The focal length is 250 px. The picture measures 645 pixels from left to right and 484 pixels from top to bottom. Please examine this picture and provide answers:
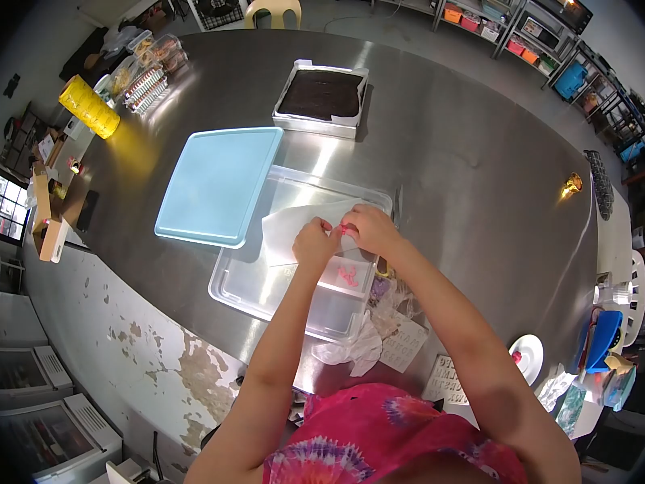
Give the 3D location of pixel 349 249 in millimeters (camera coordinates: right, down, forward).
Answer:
(54, 15, 489)

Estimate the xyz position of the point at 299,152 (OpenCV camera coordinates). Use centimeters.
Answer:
(-17.2, -64.4, 171.0)

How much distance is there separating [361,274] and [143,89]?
932mm

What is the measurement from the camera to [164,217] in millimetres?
516

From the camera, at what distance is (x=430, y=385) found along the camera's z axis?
41.3cm

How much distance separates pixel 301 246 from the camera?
0.440 metres

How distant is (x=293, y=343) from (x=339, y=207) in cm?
28.9

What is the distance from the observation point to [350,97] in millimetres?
520

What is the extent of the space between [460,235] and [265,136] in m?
1.549

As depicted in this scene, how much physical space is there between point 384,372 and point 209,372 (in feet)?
3.973

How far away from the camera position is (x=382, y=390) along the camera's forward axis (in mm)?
374

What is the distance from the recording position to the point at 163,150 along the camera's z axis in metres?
0.739

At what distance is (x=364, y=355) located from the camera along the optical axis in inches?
16.67

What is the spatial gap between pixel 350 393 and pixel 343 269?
0.801 feet

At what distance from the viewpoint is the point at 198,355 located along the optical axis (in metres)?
1.215

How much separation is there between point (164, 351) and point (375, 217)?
156.3 centimetres

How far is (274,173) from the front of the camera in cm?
52.6

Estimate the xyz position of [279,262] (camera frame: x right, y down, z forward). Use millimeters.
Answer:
(-83, 40, 480)
